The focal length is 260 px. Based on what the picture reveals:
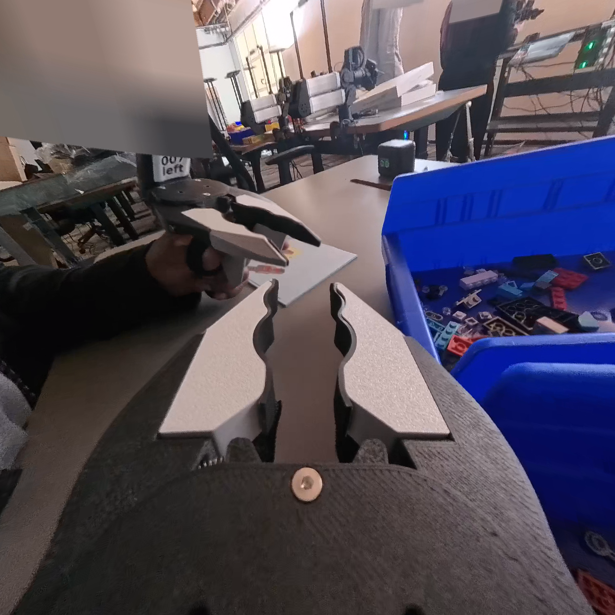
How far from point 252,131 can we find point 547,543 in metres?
3.03

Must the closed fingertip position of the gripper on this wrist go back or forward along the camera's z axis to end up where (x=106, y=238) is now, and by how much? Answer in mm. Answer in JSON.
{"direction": "forward", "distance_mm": 3073}

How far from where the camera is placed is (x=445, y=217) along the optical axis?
25.6cm

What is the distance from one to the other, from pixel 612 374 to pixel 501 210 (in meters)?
0.23

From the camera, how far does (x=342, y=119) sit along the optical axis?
4.074 ft

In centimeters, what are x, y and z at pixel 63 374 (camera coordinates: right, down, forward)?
(-27.0, 7.4, 28.6)

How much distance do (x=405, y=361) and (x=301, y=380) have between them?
0.469 ft

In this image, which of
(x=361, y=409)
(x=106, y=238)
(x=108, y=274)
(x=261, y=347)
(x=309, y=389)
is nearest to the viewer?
(x=361, y=409)

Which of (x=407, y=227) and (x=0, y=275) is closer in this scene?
(x=407, y=227)

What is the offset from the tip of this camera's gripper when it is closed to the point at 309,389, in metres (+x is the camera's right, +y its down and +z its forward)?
(0.003, 0.081, 0.055)

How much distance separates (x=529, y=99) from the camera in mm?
2571

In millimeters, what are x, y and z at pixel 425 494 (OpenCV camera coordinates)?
(23, 36, 50)

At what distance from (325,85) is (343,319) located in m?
1.41

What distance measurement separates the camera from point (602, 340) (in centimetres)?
8.0

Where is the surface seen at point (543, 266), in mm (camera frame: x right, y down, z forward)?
(229, -40, 251)

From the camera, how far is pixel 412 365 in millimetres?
83

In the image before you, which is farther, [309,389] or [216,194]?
[216,194]

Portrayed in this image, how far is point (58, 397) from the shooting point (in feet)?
0.85

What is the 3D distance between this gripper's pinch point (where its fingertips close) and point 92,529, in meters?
0.12

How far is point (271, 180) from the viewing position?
14.111 feet

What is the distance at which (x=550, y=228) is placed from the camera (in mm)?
249

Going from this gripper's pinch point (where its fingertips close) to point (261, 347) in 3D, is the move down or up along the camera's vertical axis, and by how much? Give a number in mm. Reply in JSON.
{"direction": "down", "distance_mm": 31}

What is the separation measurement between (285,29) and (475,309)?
671.7 centimetres

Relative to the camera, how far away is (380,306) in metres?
0.26

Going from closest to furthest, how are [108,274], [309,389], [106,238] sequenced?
[309,389] < [108,274] < [106,238]

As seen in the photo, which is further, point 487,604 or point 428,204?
point 428,204

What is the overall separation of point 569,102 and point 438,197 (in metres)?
3.23
